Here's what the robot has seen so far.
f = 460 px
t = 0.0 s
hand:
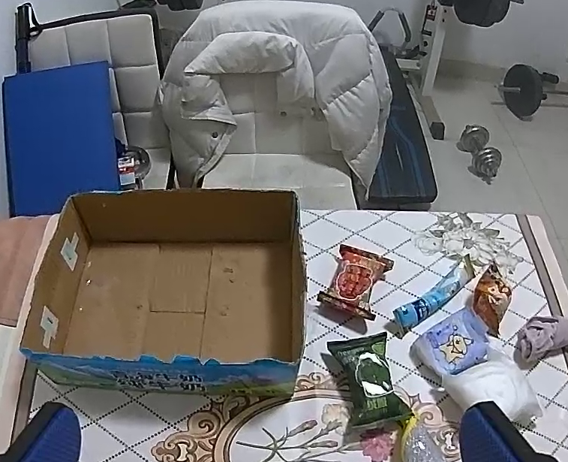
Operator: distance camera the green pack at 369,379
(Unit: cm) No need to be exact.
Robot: 54 centimeters.
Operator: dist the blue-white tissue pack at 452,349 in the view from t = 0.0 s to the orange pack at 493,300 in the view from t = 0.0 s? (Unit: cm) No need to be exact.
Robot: 10 centimeters.
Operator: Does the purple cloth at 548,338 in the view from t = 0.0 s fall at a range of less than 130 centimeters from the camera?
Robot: Yes.
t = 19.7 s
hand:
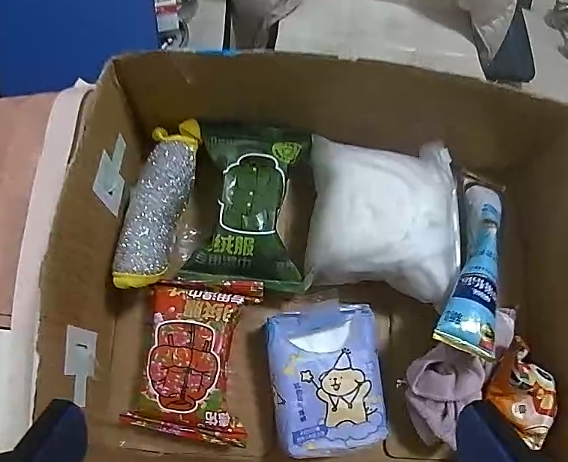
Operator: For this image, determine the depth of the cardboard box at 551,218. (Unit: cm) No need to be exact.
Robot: 32 centimeters.
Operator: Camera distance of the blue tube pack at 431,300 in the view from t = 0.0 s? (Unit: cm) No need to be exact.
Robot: 63 centimeters.
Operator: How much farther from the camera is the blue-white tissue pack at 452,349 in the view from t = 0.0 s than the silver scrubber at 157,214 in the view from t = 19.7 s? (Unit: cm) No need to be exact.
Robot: 28 centimeters.
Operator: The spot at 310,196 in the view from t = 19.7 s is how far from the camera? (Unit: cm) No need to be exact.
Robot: 35 centimeters.
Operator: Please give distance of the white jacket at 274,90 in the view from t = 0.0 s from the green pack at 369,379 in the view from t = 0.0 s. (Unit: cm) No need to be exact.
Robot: 84 centimeters.
